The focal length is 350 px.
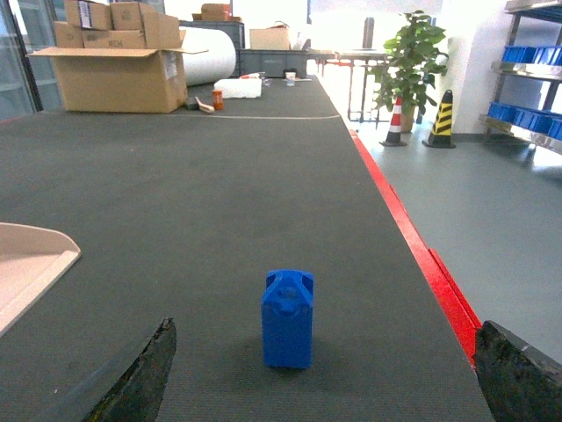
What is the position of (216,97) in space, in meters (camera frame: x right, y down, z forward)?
(-0.289, -0.492, 1.425)

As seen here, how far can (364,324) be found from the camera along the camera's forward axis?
0.38 m

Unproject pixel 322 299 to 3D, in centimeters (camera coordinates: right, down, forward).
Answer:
(4.2, 9.8, 42.4)

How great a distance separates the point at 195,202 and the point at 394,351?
19.10 inches

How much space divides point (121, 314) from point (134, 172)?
528mm

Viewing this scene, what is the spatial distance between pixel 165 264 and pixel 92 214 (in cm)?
25.7

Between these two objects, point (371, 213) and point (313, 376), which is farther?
point (371, 213)

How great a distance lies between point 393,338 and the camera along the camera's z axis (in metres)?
0.36

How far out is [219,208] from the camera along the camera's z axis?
67.8 centimetres

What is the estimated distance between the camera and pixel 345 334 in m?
0.37

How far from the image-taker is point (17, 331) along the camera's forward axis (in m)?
0.37

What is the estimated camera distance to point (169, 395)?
30.0cm

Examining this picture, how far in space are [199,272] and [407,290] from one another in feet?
0.89

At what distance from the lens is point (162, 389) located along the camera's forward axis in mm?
91

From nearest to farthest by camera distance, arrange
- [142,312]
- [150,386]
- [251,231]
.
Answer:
1. [150,386]
2. [142,312]
3. [251,231]

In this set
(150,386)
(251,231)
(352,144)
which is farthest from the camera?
(352,144)

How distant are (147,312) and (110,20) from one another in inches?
50.64

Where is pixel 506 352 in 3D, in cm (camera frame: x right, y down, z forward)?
(5.2, 3.2, 8.4)

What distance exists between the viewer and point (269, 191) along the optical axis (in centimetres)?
75.1

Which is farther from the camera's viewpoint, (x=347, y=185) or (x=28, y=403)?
(x=347, y=185)

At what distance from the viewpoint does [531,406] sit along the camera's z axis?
0.07 meters

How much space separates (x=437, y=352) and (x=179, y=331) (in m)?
0.27

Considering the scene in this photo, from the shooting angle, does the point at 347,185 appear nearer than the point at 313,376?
No
